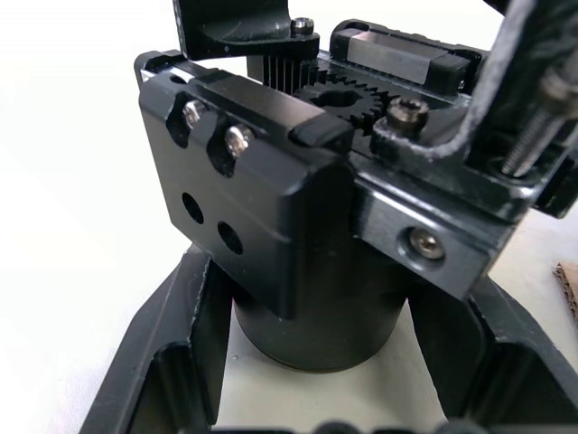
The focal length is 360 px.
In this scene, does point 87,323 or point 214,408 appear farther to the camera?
point 87,323

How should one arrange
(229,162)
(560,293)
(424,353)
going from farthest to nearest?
(560,293), (424,353), (229,162)

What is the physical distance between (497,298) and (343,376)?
0.043 meters

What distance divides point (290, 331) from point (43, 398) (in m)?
0.061

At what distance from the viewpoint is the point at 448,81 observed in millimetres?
64

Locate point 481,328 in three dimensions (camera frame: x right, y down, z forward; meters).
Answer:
(0.034, 0.020, 0.062)

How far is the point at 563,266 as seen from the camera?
0.113 metres

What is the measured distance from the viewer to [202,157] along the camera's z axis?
0.056 metres

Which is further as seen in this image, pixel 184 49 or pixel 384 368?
pixel 384 368

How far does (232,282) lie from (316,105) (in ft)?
0.140

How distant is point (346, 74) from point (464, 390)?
6.5 centimetres

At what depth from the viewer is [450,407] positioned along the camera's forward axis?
0.231 feet

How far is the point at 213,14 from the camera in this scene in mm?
68

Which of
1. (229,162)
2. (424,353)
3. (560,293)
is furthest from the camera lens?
(560,293)

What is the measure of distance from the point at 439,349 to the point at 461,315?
0.040 feet

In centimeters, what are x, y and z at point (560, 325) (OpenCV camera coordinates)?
(8.0, 3.2, 10.3)

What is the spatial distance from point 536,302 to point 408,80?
84 mm

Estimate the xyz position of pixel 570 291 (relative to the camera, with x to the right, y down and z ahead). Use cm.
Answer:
(8.6, 2.3, 10.7)

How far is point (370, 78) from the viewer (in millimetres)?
71

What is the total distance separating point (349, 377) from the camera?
0.089 metres

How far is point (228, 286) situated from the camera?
80 millimetres

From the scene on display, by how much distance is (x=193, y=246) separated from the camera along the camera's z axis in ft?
0.246

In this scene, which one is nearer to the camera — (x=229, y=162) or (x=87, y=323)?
(x=229, y=162)
